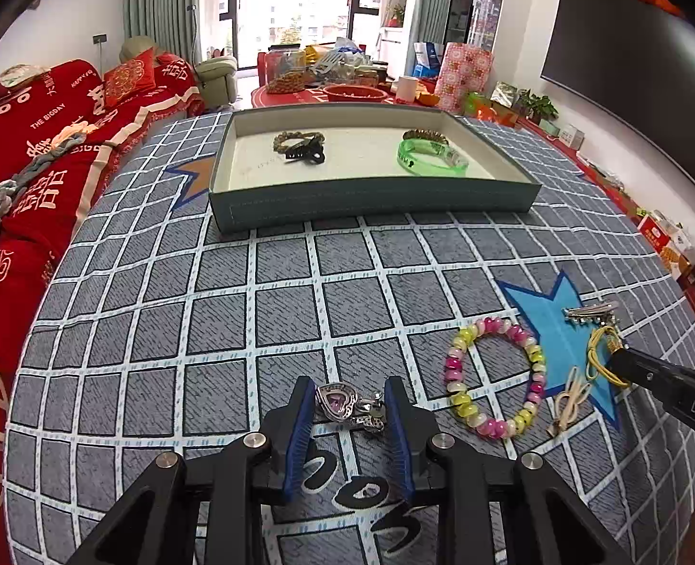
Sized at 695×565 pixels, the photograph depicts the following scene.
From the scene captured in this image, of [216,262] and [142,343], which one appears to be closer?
[142,343]

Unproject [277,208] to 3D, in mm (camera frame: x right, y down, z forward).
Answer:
(-48, -51, 195)

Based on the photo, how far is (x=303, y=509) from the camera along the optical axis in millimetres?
94

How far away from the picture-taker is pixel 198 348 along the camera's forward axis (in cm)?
14.0

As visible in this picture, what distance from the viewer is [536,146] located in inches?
17.83

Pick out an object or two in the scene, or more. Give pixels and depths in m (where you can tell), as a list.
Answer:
- green bangle (431, 156)
- cup (342, 75): 1.036 m
- silver hair clip (591, 312): 0.169 m
- teal tray (375, 204): 0.215 m
- beige clip (569, 403): 0.125 m
- red sofa (66, 187)

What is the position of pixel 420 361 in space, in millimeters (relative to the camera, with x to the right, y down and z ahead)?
(37, 40, 143)

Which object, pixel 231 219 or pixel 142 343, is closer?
pixel 142 343

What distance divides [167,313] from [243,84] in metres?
4.166

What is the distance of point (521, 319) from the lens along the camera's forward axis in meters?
0.168

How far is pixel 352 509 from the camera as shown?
95 millimetres

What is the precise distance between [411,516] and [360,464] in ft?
0.110

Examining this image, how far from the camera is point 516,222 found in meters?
0.243

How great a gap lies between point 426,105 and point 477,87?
1.749 m

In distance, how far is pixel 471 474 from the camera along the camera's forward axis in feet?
0.187

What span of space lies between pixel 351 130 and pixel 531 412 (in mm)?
355

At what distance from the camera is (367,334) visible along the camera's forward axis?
0.153 m

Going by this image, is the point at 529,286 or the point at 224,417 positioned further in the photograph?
the point at 529,286
